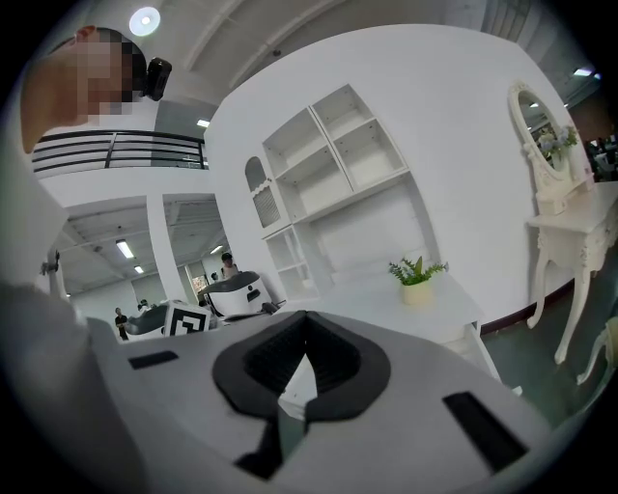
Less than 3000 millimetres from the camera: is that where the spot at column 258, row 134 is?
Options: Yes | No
Yes
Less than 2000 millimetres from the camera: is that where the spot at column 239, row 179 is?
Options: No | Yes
Yes
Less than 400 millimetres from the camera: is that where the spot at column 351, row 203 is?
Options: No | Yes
No
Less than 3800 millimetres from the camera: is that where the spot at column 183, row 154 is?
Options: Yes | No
Yes
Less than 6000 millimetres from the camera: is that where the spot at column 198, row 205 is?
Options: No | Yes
Yes
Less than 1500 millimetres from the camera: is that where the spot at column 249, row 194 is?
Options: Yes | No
Yes
